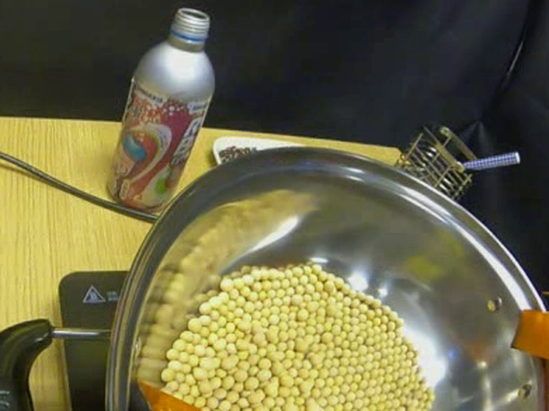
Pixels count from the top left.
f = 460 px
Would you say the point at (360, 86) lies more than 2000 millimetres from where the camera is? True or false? false
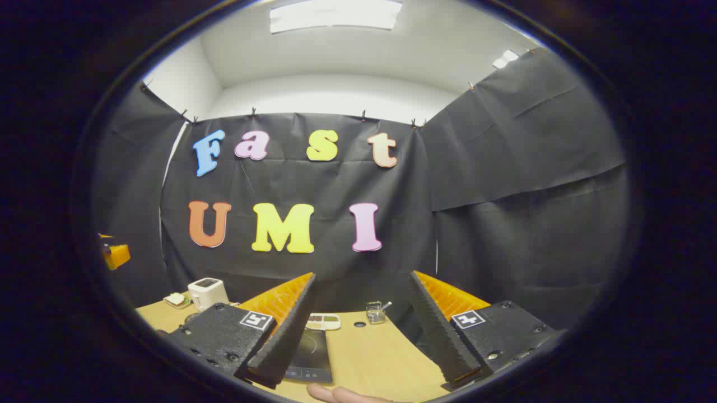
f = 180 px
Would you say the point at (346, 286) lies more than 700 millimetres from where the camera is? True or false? true
